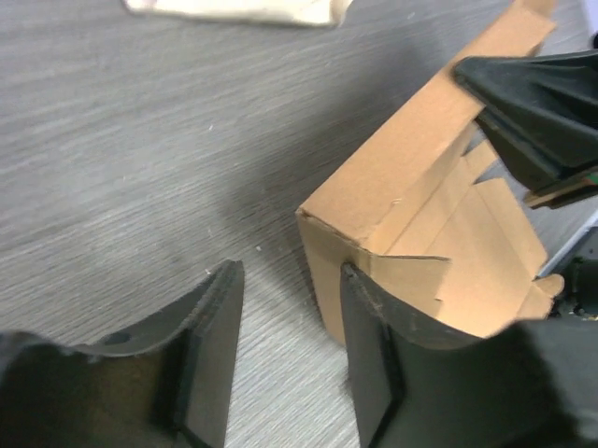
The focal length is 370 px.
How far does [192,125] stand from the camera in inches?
8.33

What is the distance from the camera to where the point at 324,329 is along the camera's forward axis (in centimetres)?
25.0

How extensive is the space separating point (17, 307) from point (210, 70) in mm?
160

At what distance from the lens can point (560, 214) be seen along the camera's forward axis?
0.430 metres

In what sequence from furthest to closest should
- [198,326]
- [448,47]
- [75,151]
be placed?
[448,47], [75,151], [198,326]

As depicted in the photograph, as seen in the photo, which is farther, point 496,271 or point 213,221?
point 496,271

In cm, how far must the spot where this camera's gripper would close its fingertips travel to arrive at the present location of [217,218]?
8.3

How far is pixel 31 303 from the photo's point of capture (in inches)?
6.57

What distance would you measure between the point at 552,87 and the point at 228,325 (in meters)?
0.188

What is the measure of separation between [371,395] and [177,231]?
0.480 ft

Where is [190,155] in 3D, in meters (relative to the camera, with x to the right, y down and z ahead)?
(-0.063, -0.040, 0.210)

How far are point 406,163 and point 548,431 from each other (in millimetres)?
135

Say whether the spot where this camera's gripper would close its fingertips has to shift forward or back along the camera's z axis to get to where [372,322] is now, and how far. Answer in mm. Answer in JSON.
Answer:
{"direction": "back", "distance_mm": 61}

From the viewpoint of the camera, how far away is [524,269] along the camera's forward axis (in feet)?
1.192

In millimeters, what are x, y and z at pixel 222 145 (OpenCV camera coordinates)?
(-46, -49, 220)

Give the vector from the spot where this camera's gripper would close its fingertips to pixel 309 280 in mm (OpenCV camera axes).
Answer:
(10, 18, 96)

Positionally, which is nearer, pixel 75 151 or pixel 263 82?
pixel 75 151

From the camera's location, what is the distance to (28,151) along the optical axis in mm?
170

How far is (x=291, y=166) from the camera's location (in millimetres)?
244

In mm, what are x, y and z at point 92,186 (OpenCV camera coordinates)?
(-104, -20, 183)

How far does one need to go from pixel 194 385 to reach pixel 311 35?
250 mm

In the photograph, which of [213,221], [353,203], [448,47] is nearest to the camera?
[353,203]

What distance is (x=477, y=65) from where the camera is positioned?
0.178 meters

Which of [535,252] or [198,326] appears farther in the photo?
[535,252]

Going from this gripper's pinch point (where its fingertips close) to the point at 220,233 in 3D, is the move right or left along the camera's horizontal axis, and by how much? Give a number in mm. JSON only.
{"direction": "left", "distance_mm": 44}

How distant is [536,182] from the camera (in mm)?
199

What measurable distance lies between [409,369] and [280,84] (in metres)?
0.221
